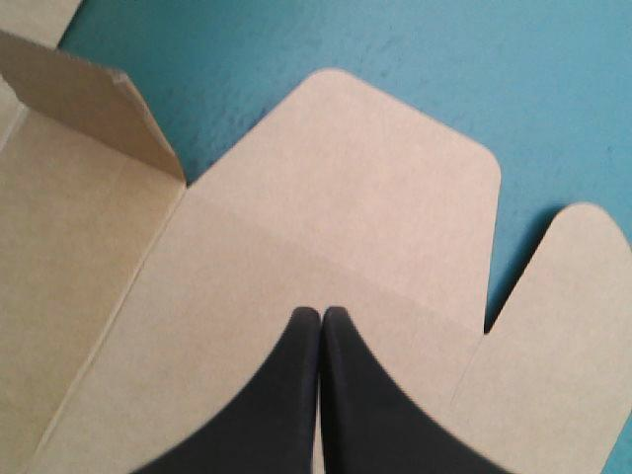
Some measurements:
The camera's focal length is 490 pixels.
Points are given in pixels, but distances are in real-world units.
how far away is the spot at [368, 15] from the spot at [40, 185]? 20.4 centimeters
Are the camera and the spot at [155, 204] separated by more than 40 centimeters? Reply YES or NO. NO
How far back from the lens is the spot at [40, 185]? 26.0 centimeters
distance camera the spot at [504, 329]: 28.4 centimeters
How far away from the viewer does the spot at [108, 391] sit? 26.0 centimeters
